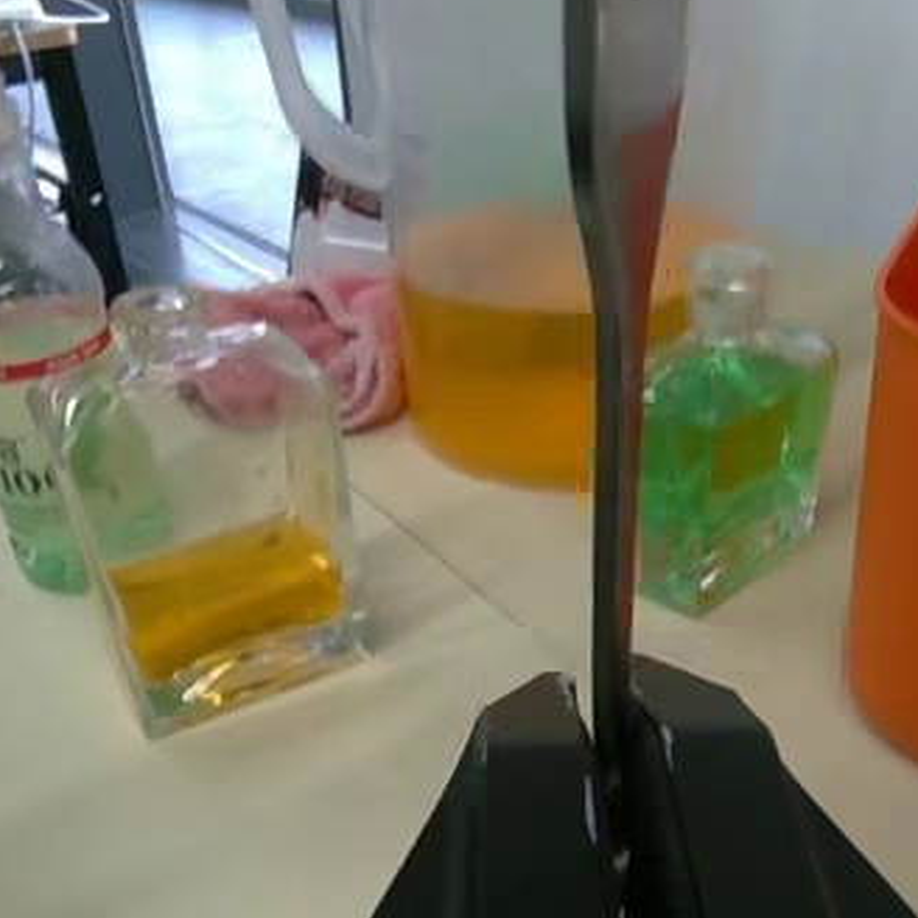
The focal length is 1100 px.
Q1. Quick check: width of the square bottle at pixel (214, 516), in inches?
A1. Looks like 3 in.

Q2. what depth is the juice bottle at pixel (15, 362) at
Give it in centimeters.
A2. I'd say 41 cm.

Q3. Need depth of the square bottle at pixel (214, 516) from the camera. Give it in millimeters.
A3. Roughly 364 mm from the viewpoint.

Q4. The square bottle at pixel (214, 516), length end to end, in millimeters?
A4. 145 mm end to end.

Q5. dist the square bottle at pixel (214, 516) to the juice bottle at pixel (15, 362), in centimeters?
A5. Best guess: 11 cm.

